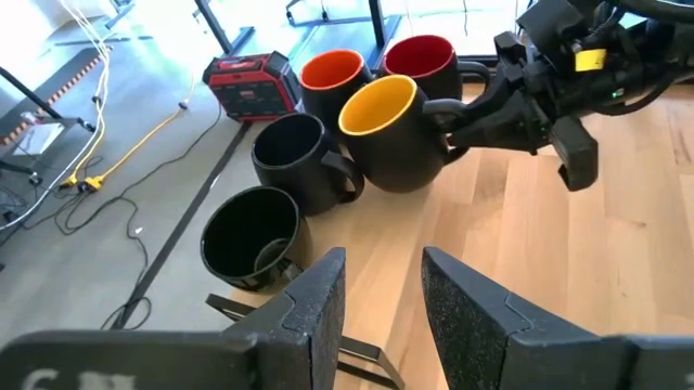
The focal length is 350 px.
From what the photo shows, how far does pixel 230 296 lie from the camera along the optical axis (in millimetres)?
394

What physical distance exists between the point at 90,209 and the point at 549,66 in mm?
2579

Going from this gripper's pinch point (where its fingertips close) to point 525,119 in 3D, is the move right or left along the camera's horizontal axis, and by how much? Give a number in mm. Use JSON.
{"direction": "right", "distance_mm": 144}

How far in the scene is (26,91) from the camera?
8.774ft

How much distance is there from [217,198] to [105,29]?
3.110m

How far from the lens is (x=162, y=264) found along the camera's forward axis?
5.713 feet

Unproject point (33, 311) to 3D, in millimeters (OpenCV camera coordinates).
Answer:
(-1613, 574, 1768)

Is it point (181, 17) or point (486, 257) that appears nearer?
point (486, 257)

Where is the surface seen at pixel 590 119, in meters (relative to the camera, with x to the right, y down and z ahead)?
(0.433, -0.143, 0.626)

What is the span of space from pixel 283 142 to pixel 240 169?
1.692 meters

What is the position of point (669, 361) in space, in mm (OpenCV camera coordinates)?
(32, 16, 35)

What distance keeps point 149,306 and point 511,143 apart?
176.2cm

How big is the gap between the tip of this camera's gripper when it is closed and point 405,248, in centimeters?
29.6

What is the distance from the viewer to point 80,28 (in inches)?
146.71

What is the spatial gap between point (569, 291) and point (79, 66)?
4301 millimetres

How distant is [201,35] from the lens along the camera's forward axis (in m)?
3.302

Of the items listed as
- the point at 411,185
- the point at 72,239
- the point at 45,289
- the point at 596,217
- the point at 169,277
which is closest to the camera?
the point at 411,185

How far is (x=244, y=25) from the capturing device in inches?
119.96

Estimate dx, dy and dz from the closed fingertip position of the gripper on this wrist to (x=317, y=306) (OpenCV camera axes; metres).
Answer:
(-0.016, 0.002, -0.042)

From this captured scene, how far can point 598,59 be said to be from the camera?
26.6 cm

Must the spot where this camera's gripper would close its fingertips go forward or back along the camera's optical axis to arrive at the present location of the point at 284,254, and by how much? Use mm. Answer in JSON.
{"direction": "forward", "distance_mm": 217}

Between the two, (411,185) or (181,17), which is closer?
(411,185)

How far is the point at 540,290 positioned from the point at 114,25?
15.603 ft

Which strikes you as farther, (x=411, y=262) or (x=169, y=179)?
(x=169, y=179)

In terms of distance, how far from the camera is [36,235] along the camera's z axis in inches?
83.96

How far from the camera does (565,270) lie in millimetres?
484

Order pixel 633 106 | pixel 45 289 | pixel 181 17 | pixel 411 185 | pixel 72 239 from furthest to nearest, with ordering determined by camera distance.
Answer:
pixel 181 17 → pixel 72 239 → pixel 45 289 → pixel 411 185 → pixel 633 106
